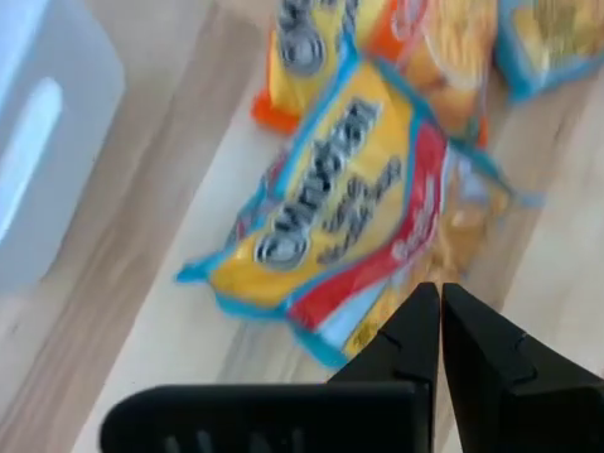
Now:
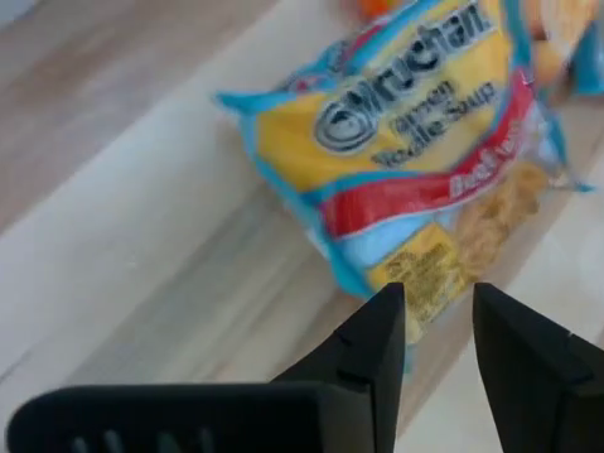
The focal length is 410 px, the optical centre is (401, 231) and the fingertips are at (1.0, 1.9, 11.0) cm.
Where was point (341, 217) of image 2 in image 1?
[308, 316]
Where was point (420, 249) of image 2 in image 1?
[380, 317]
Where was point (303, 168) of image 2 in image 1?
[266, 292]
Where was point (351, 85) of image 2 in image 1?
[275, 215]
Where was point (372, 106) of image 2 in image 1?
[302, 221]
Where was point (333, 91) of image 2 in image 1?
[262, 227]
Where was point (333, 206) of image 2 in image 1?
[298, 310]
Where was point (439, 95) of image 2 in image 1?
[354, 186]
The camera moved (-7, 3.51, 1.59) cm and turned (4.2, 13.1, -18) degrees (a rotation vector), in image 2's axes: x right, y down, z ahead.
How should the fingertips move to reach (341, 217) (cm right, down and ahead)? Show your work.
Match in image 1: (308, 316)
Lens distortion: small
Without the rotation = (308, 316) rotated by (-4.2, -13.1, 18) degrees = (171, 304)
Parallax in x = 171 - 341 = -170 px
Pixels from centre = 171 - 401 = -230 px
Depth = (focal length · move right - pixels from centre · move ahead) / parallax = (410 · (-7) - (-230) · 1.59) / (-170) = (-2870 - (-365.7)) / (-170) = -2504.3 / (-170) = 14.7 cm
Right of the camera = (x - centre x) · depth / focal length = (341 - 401) · 14.7 / 410 = -2.2 cm
Down from the camera = (y - centre y) · depth / focal length = (217 - 231) · 14.7 / 410 = -0.5 cm
From the fingertips = (right, down, depth) - fingertips = (-2.2, -0.5, 14.7) - (1.0, 1.9, 11.0) = (-3.2, -2.4, 3.7) cm
Between the fingers? no
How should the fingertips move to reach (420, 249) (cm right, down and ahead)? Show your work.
Match in image 1: (380, 317)
Lens distortion: small
Without the rotation = (380, 317) rotated by (-4.2, -13.1, 18) degrees = (251, 327)
Parallax in x = 251 - 420 = -169 px
Pixels from centre = 251 - 401 = -150 px
Depth = (focal length · move right - pixels from centre · move ahead) / parallax = (410 · (-7) - (-150) · 1.59) / (-169) = (-2870 - (-238.5)) / (-169) = -2631.5 / (-169) = 15.6 cm
Right of the camera = (x - centre x) · depth / focal length = (420 - 401) · 15.6 / 410 = 0.7 cm
Down from the camera = (y - centre y) · depth / focal length = (249 - 231) · 15.6 / 410 = 0.7 cm
From the fingertips = (right, down, depth) - fingertips = (0.7, 0.7, 15.6) - (1.0, 1.9, 11.0) = (-0.3, -1.2, 4.6) cm
Between the fingers? no
